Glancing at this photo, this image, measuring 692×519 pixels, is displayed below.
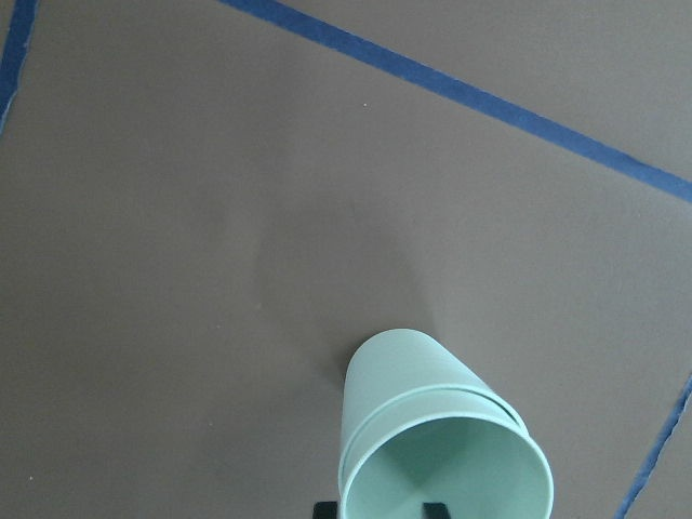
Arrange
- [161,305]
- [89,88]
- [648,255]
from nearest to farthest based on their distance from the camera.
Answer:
1. [89,88]
2. [161,305]
3. [648,255]

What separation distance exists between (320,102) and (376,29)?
4.2 cm

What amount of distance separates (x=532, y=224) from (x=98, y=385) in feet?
0.782

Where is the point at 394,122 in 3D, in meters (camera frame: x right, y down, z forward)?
(0.023, -0.068, 0.244)

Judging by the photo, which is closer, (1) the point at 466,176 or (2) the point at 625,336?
(1) the point at 466,176

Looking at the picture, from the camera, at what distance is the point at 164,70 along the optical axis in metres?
0.227

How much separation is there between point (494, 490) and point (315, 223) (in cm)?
14.2

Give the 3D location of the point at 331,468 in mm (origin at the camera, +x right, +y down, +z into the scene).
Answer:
(-8, 115, 281)

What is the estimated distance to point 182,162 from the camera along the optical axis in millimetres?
237

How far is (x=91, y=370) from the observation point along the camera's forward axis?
25.3cm

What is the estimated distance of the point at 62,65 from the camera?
0.222 meters

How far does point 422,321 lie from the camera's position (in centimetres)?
26.9

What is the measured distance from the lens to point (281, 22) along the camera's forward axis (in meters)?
0.229

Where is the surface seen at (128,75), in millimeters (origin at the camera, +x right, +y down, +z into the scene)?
(-98, -84, 226)

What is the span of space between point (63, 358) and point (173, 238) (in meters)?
0.083

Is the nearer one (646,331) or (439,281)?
(439,281)

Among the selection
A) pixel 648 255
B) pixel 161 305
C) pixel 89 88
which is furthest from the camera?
pixel 648 255

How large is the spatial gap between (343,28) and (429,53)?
4.3cm

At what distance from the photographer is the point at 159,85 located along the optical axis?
0.750 ft

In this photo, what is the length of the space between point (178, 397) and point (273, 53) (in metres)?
0.177

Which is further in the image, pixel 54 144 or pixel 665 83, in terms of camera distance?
pixel 665 83

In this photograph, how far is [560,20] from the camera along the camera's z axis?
0.797 ft

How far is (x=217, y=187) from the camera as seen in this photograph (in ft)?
0.792
